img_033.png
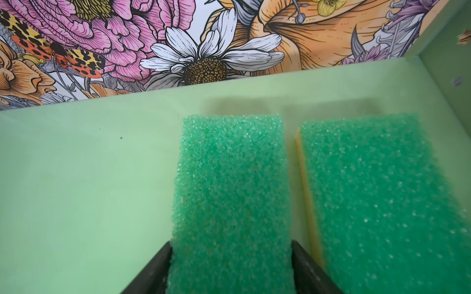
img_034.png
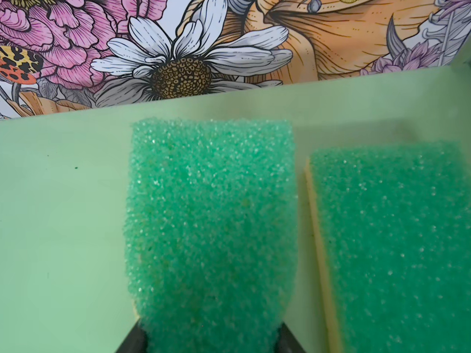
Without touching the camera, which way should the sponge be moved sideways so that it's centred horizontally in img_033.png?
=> Left
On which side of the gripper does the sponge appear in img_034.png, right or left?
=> Right
